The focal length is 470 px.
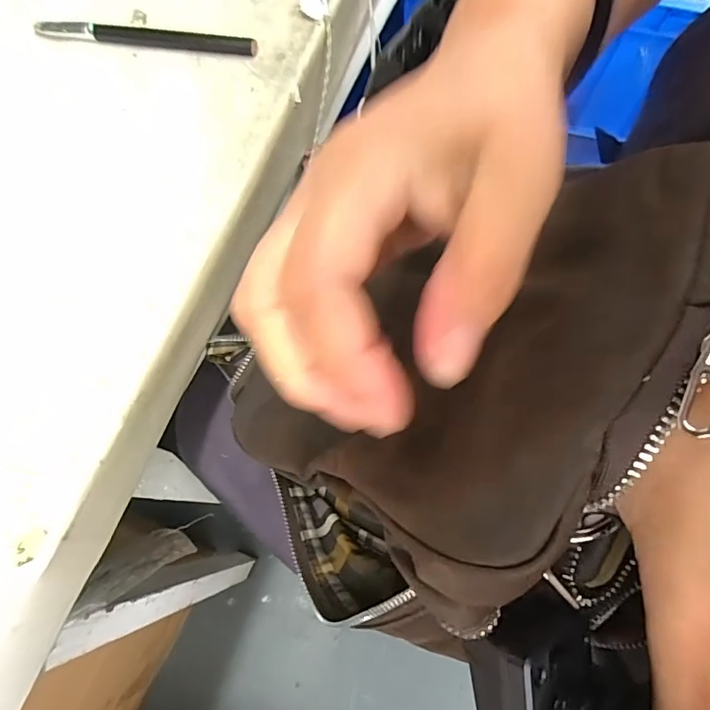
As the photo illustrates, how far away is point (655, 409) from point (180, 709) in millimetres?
1053

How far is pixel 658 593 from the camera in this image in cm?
11.3

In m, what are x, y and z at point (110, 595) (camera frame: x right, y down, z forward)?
(-0.173, 0.170, 0.329)

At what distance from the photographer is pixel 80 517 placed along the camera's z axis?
0.23m

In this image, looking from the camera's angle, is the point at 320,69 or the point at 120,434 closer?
the point at 120,434

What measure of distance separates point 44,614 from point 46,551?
38 millimetres

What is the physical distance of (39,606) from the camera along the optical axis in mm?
226

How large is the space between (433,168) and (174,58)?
0.29m

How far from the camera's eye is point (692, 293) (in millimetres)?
116

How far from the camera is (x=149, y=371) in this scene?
0.831ft

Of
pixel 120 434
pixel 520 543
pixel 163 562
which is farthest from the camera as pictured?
pixel 163 562

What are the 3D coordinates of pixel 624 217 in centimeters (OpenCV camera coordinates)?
(8.7, -4.4, 15.1)

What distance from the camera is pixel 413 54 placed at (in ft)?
0.71

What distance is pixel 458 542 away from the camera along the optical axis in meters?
0.11

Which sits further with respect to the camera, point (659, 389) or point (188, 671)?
point (188, 671)

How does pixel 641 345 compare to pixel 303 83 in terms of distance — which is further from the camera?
pixel 303 83

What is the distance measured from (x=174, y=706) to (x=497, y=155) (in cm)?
107.1

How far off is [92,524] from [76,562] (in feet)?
0.06

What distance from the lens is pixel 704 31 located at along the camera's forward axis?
0.17 m

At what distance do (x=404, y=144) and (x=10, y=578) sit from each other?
246 millimetres

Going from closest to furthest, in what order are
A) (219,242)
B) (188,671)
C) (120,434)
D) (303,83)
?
(120,434), (219,242), (303,83), (188,671)

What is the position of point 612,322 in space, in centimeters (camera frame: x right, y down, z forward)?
(6.8, -0.9, 12.3)

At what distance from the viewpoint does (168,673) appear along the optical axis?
34.38 inches
